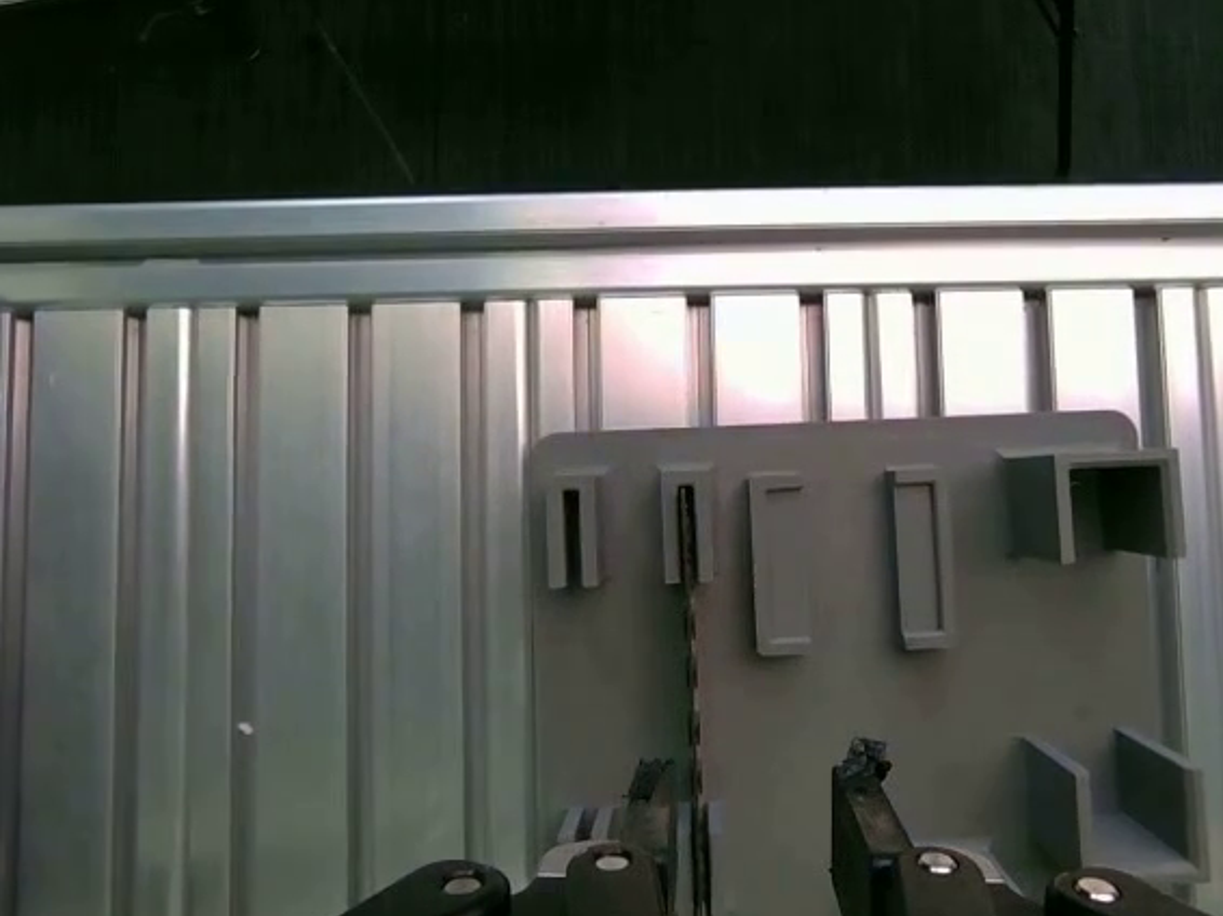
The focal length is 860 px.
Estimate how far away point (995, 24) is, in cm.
111.9
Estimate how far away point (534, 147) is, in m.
1.091
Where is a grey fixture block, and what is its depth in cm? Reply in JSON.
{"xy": [1116, 480], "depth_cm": 27.9}
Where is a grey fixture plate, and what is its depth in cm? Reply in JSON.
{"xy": [871, 605], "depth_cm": 28.7}
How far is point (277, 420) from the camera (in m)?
0.295
